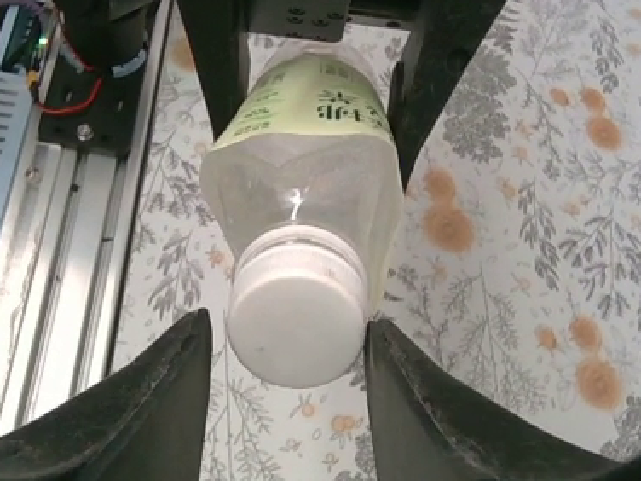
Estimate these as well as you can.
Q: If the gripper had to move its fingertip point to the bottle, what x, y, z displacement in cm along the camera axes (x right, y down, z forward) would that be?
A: 0.3, -3.5, 1.5
